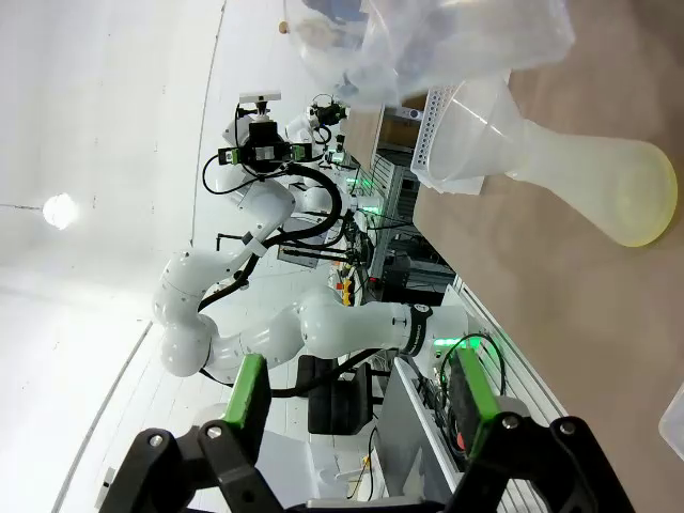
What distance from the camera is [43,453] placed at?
5.896 ft

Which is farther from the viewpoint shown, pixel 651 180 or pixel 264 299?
pixel 264 299

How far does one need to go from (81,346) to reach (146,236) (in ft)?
7.16

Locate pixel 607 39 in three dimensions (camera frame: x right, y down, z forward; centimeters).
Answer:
(31.8, -26.7, 33.3)

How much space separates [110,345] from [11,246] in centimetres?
280.4

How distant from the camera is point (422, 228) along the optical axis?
0.92m

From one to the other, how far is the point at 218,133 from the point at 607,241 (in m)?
4.82

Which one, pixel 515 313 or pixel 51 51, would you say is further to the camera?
pixel 51 51

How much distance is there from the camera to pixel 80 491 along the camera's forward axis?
5.612 feet

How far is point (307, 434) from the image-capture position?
9.328 feet

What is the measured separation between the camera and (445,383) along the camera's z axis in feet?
2.71

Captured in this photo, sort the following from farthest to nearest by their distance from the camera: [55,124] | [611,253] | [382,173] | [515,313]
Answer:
1. [55,124]
2. [382,173]
3. [515,313]
4. [611,253]

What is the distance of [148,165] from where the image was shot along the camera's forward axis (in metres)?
4.43

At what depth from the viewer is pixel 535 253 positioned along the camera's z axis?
1.565 ft

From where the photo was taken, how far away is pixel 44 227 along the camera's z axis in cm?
430.1

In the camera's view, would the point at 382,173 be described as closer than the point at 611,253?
No

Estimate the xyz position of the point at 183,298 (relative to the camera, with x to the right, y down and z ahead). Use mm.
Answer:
(-346, 82, 785)

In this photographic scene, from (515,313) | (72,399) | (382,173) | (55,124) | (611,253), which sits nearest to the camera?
(611,253)

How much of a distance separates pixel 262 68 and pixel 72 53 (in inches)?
105.07

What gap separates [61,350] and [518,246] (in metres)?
3.63

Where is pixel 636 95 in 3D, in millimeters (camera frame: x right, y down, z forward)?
(311, -176, 301)

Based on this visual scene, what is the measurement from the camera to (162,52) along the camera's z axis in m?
3.98

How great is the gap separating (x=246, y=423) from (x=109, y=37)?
551.7cm
